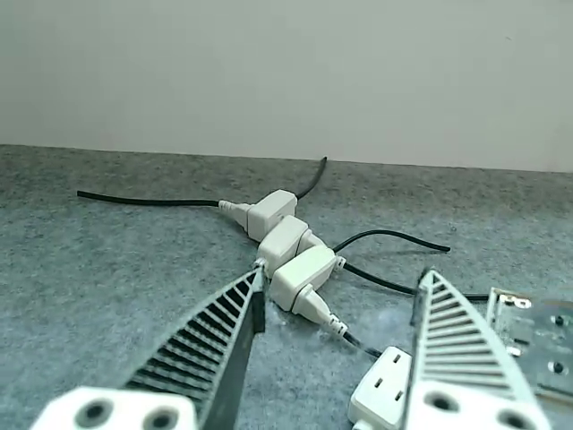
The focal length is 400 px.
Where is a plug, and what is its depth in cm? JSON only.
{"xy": [311, 268], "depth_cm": 27.8}
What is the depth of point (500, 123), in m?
0.485
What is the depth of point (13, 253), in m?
0.298
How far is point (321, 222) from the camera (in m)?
0.377
